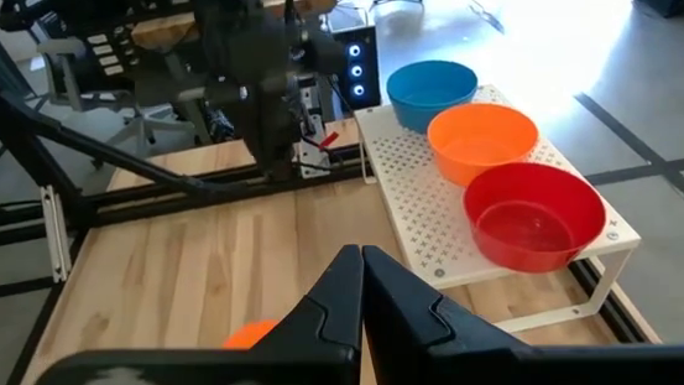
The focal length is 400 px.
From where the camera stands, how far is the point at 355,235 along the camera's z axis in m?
0.612

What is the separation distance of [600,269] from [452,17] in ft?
10.624

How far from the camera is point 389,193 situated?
47.2 cm

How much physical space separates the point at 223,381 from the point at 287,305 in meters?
0.525

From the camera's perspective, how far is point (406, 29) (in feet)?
10.752

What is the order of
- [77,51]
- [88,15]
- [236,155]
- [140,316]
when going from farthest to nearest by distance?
[77,51]
[88,15]
[236,155]
[140,316]

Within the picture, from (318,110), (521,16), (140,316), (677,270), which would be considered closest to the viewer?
(140,316)

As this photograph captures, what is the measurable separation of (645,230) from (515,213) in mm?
1486

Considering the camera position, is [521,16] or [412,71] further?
[521,16]

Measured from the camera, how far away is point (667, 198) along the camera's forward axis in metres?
1.641

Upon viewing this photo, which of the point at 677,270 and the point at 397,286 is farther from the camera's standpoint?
the point at 677,270

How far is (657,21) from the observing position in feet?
9.106

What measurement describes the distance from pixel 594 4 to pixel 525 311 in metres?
3.538

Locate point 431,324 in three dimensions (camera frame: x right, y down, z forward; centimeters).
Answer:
(1.4, 2.1, 6.5)

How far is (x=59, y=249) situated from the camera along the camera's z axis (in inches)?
24.63

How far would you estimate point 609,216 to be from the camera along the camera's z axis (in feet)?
1.331

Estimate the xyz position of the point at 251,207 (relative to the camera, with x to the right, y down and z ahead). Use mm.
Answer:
(-155, 25, 689)

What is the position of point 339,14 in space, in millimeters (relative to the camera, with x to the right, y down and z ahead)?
(-16, -1030, 2336)

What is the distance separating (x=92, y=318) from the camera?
55.7 centimetres

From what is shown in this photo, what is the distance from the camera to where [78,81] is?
6.078 ft

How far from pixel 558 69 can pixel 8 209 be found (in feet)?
8.983

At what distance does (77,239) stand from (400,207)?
0.576 m

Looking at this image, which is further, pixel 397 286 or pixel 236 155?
pixel 236 155
